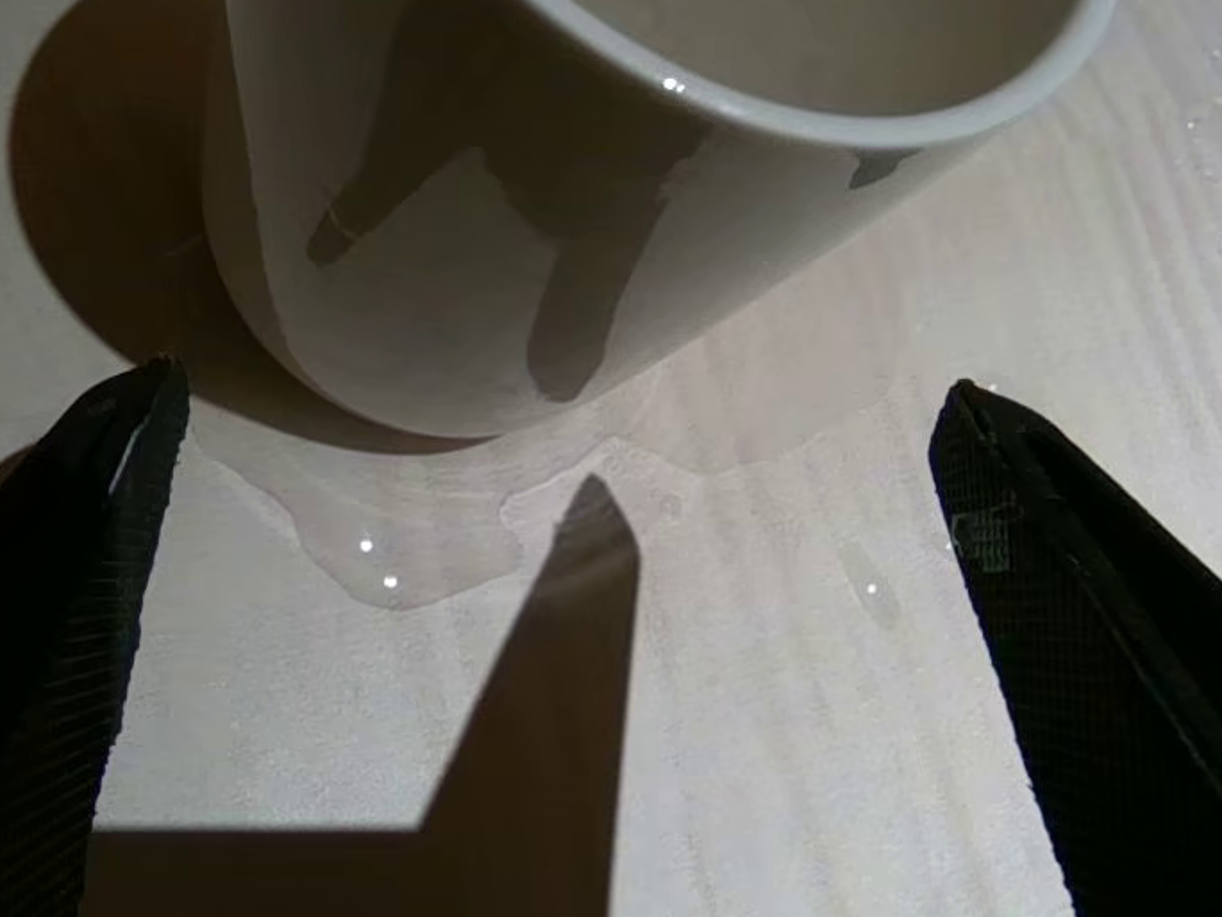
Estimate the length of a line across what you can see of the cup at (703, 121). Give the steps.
Physical size ≈ 7.3 cm
Edge pixels: (242, 121), (1013, 121)
Apparent size = 1013 - 242 = 771 px
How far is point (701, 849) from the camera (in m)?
0.182
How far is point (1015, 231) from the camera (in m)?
0.241
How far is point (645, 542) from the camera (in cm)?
19.5
